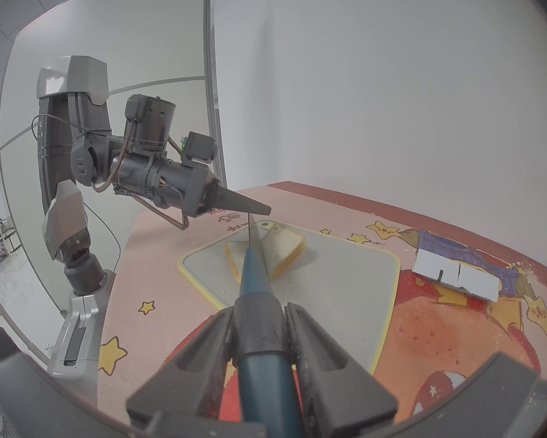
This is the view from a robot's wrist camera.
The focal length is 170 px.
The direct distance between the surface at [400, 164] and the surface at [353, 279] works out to 13.9 inches.
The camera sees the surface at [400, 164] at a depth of 14.4 inches.
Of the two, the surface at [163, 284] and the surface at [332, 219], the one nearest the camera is the surface at [163, 284].
